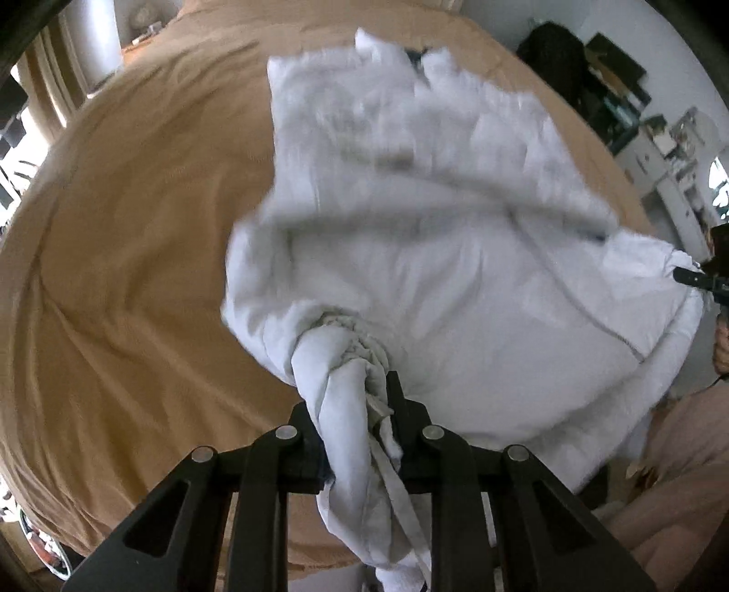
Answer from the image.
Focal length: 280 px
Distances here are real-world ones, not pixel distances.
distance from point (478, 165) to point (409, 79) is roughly 6 in
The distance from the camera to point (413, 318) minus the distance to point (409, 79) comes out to -4 in.
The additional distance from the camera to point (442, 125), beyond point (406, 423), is 5 in.
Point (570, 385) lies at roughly 6 in from the camera.
